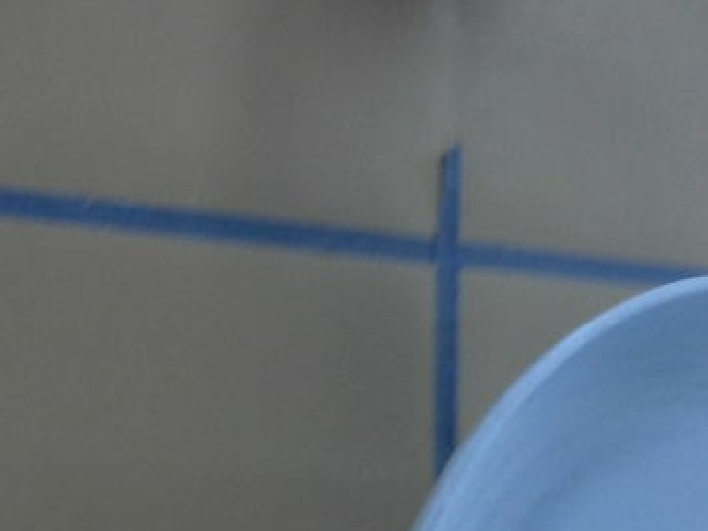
pixel (707, 386) camera distance ... 8.2 in
pixel (673, 26) depth from viewpoint ... 16.0 in
pixel (669, 469) distance from lens ... 8.1 in
measured depth of pixel (319, 187) ... 13.0 in
pixel (67, 85)–pixel (673, 26) distance ... 10.1 in
